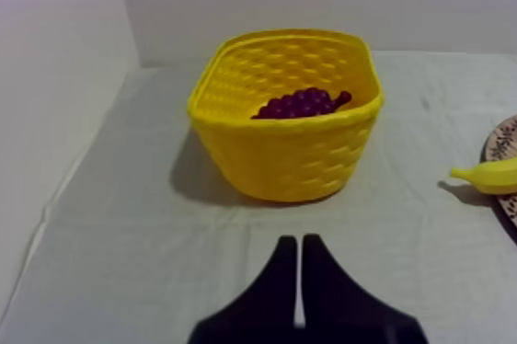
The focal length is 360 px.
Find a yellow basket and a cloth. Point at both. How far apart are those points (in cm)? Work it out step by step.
Yellow basket: pixel (286, 159), depth ≈ 32.7 cm
Cloth: pixel (157, 241), depth ≈ 35.6 cm
Gap across the image ≈ 16.1 cm
Depth gap = 35.6 - 32.7 = 2.9 cm
Straight-line distance = √(gap across the image² + depth gap²) = √(16.1² + 2.9²) = 16.4 cm
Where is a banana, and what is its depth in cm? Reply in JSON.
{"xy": [500, 177], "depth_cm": 33.3}
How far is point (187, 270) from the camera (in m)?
0.327
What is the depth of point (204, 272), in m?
0.325
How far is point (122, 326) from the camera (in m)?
0.282
